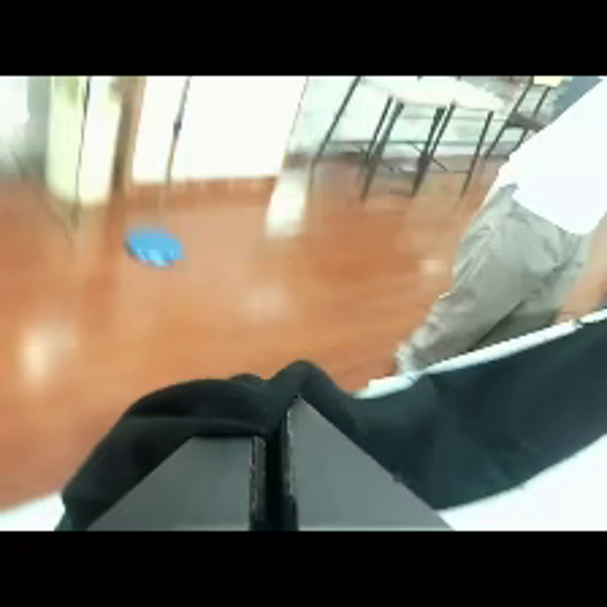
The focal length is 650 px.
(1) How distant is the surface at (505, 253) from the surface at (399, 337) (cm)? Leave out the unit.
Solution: 123.3
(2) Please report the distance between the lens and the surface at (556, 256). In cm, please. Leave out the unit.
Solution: 151.7
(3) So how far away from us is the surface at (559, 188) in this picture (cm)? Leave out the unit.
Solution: 151.5
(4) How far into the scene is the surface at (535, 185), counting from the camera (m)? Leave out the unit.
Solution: 1.544
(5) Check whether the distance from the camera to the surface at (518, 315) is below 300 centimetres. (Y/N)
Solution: Y.
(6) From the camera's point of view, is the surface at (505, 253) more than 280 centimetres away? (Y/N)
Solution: N.
